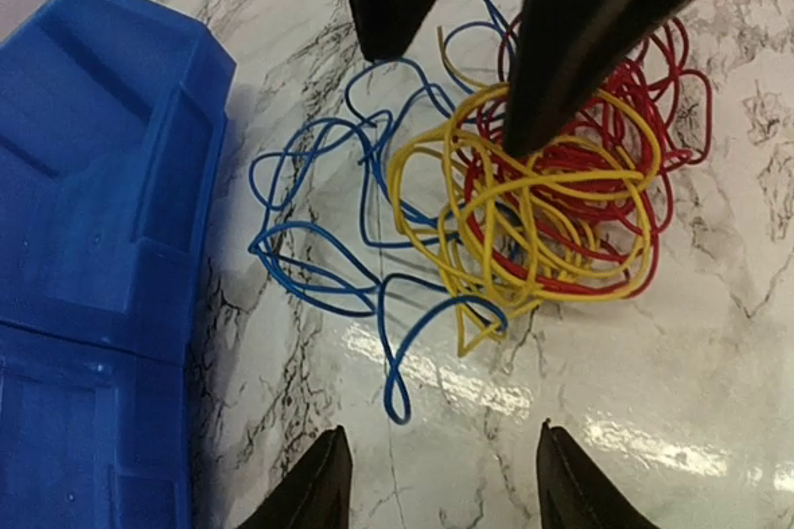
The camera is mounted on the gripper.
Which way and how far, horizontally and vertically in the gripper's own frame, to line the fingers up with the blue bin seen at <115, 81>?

Left: 6.8 inches; up: 2.8 inches

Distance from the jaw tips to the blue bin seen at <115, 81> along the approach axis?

5.6 inches

